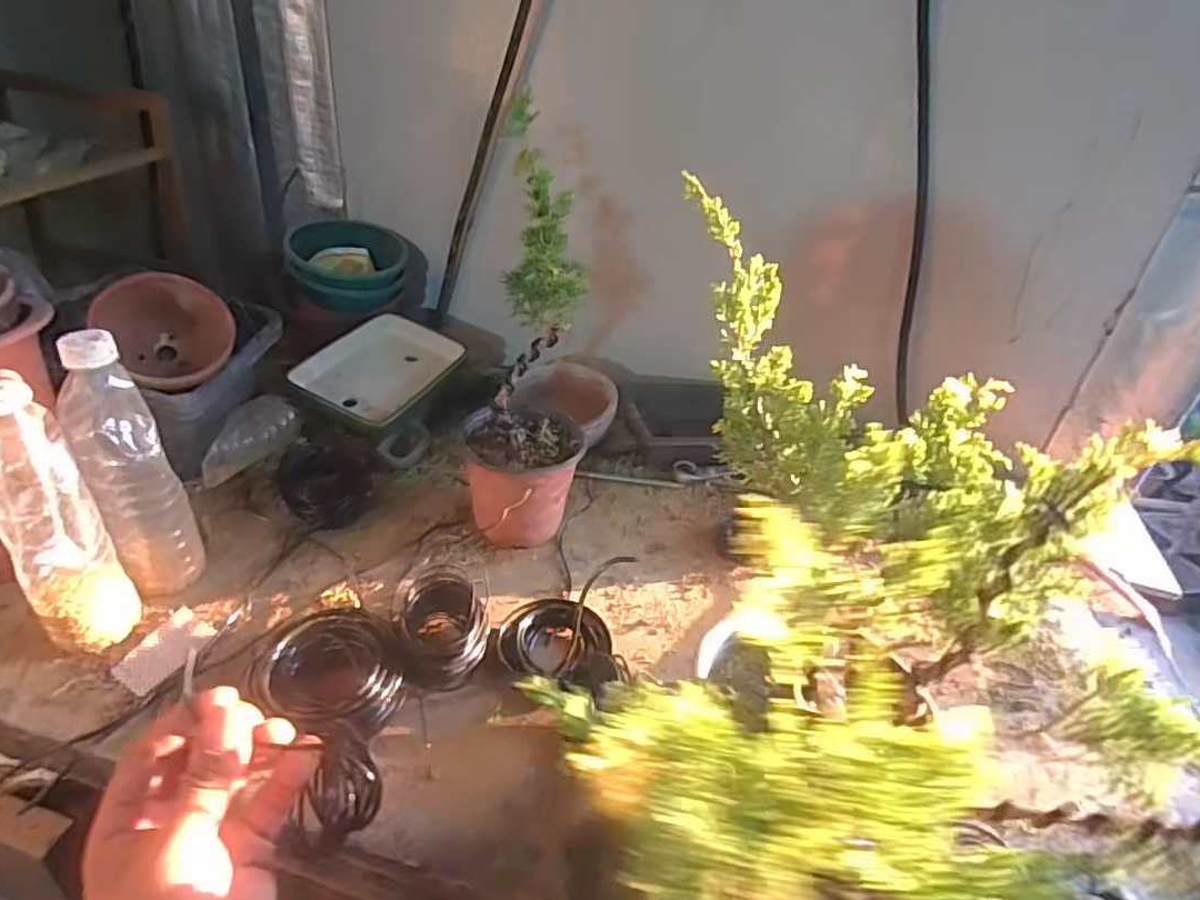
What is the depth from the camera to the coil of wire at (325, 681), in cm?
48.6
